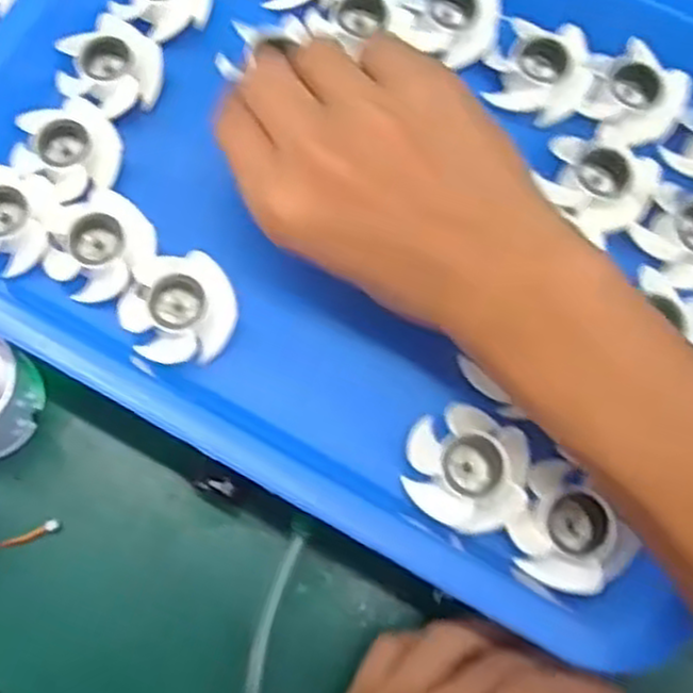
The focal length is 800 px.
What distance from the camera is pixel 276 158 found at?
0.25 metres

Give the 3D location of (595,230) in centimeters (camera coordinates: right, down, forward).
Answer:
(9.7, -4.8, 34.2)

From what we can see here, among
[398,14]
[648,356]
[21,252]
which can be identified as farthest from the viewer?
[398,14]

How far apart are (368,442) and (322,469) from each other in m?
0.03

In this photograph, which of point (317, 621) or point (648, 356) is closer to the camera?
point (648, 356)

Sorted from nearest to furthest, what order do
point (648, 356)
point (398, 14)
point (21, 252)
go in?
point (648, 356)
point (21, 252)
point (398, 14)

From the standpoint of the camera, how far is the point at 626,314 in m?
0.26

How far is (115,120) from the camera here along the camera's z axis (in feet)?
1.07

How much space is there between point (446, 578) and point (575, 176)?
0.17m

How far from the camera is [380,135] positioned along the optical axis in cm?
24.6

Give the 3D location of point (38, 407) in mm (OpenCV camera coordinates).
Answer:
(-146, 29, 359)

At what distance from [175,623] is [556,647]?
0.16 metres

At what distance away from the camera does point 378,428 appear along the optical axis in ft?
1.05

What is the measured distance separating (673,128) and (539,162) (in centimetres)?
5.8

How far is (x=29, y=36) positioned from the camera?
1.035ft

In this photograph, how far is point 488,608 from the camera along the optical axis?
290 millimetres

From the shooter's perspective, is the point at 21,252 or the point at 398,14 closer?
the point at 21,252

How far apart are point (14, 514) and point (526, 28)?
0.31m

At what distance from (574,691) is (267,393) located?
15.3cm

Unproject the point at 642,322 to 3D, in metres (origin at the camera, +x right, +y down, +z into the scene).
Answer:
(0.086, -0.008, 0.258)

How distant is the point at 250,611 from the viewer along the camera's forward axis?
0.35 meters

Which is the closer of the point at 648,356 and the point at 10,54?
the point at 648,356

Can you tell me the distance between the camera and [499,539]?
1.022ft
